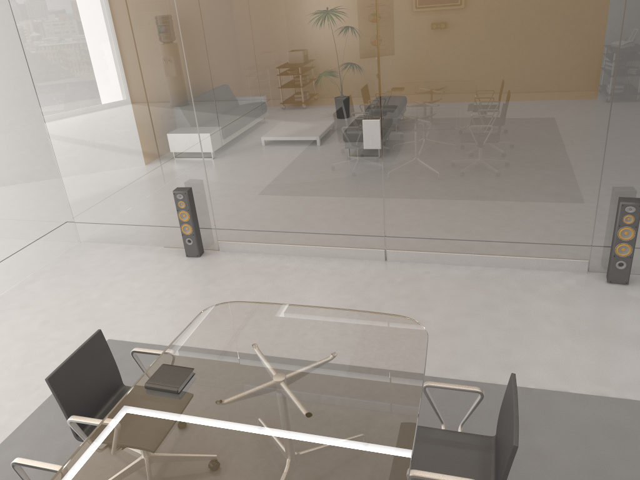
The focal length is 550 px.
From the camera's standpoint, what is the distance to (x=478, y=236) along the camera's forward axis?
480 cm

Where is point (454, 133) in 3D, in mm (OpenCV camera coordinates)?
(1087, -860, 4474)

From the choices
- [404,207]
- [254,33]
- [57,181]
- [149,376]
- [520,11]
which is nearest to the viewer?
[149,376]

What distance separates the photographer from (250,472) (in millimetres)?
2140

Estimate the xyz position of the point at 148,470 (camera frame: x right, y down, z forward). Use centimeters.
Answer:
(-68, 91, 219)

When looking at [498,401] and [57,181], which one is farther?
[57,181]

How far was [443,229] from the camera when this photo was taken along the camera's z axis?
191 inches

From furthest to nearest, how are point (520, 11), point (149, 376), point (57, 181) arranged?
point (57, 181)
point (520, 11)
point (149, 376)

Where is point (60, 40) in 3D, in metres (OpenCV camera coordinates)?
(-2.40, -1.84, 5.12)

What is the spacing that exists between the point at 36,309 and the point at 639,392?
15.4 ft

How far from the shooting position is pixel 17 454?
331cm

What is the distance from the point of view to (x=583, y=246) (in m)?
4.58

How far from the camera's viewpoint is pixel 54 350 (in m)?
4.28

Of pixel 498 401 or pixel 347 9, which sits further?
pixel 347 9

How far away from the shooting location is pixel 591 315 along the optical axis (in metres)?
4.11

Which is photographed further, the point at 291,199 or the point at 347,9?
the point at 291,199

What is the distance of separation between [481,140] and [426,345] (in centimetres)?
227

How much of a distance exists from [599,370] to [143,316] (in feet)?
11.3

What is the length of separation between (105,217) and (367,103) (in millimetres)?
3105

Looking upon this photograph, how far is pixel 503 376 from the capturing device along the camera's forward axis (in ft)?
11.8

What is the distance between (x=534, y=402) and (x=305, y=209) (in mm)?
2634

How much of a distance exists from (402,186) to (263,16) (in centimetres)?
181

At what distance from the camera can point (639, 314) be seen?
4077 mm
